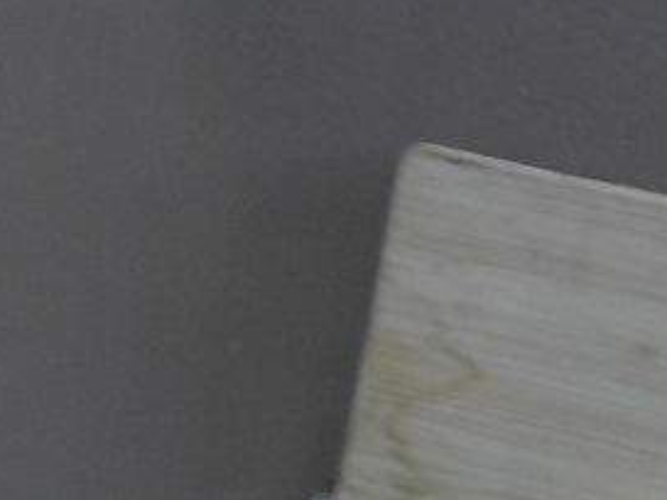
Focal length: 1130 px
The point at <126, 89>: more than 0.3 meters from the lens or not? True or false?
False.

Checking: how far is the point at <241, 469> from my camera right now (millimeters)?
I'd say 214 millimeters.

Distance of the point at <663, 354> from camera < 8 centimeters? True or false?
False.

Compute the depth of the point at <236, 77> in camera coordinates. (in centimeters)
21.3 centimeters.

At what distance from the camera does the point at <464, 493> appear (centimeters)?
Around 18.5 centimeters.

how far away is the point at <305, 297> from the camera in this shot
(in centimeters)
Depth: 21.0 centimeters.

